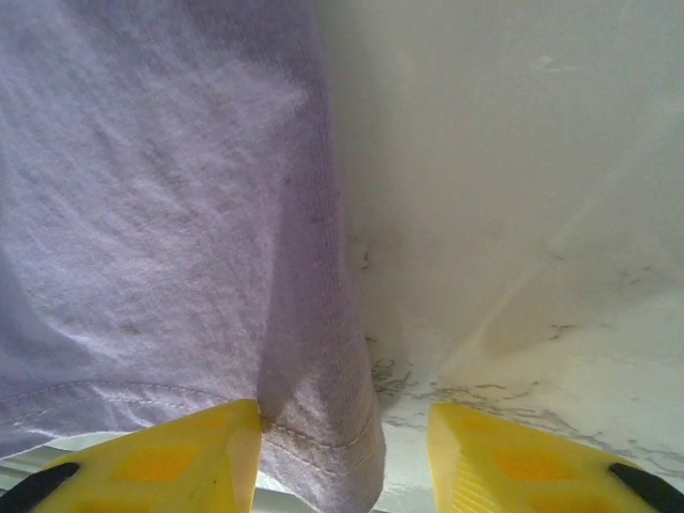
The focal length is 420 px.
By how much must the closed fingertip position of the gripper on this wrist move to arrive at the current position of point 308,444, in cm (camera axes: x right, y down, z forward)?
(-0.8, 0.5, -0.1)

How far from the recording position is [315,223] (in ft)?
0.23

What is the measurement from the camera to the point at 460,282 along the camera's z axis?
0.08 metres

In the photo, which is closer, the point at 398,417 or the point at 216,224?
the point at 216,224

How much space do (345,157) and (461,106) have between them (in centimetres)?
2.0

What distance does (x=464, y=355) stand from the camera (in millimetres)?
86

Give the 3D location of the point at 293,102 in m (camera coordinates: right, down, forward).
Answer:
(-0.007, -0.024, 0.063)

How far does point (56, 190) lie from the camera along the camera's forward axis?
3.41 inches

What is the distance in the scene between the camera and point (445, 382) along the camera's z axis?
0.301 feet

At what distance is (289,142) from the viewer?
6.7cm

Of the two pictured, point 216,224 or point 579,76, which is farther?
point 216,224

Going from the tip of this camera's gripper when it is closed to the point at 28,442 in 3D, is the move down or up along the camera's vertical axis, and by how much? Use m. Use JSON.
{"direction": "down", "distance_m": 0.023}

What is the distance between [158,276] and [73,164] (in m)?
0.03

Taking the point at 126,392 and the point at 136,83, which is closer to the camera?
the point at 136,83

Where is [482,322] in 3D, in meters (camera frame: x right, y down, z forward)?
(0.027, 0.012, 0.080)

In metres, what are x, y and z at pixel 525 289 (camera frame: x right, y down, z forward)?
(0.032, 0.005, 0.073)

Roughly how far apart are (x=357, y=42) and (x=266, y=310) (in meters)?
0.05

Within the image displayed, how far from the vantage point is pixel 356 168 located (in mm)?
70

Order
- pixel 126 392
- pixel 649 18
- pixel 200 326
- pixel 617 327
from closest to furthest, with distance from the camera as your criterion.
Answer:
1. pixel 649 18
2. pixel 617 327
3. pixel 200 326
4. pixel 126 392

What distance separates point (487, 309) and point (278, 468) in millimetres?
64

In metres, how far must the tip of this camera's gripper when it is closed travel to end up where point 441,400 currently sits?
0.02

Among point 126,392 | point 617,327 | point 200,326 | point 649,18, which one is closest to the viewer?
point 649,18

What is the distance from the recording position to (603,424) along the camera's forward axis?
0.09 metres

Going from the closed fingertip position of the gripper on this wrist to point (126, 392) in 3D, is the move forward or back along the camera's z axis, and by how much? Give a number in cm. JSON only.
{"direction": "forward", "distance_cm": 2.7}

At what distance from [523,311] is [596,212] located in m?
0.02

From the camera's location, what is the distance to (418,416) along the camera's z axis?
0.10 meters

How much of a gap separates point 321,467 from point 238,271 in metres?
0.05
